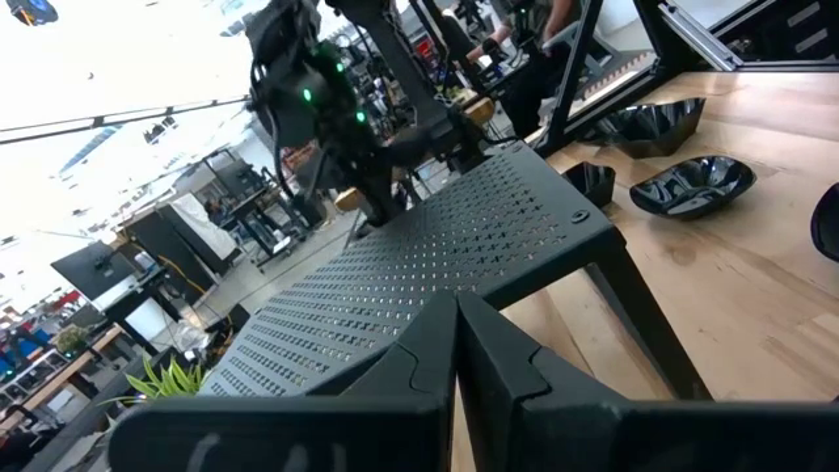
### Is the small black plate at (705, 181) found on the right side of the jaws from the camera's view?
yep

